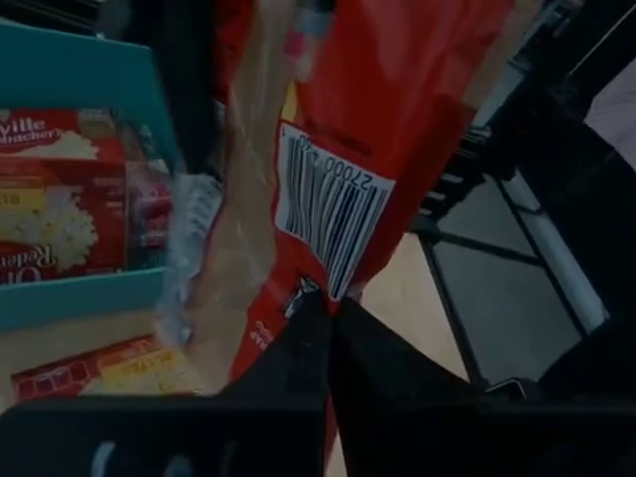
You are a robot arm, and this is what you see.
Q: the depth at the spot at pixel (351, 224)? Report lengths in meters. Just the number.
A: 0.093
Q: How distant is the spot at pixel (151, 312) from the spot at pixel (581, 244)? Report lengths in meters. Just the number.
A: 2.628
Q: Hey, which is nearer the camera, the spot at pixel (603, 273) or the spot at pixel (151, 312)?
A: spot at pixel (151, 312)
